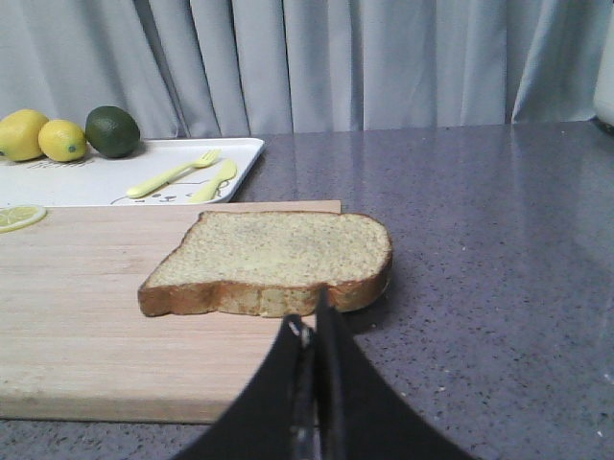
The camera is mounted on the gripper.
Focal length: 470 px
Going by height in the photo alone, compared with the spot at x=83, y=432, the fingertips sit higher.
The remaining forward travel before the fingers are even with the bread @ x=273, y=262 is 6.3 inches.
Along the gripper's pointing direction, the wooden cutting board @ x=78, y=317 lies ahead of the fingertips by 5.5 inches.
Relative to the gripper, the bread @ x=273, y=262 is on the left.
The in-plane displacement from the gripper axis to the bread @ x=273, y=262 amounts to 0.9 inches left and 2.1 inches down.
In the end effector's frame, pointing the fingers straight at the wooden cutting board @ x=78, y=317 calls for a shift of 5.3 inches left and 3.1 inches down.
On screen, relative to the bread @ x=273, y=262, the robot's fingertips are lower.
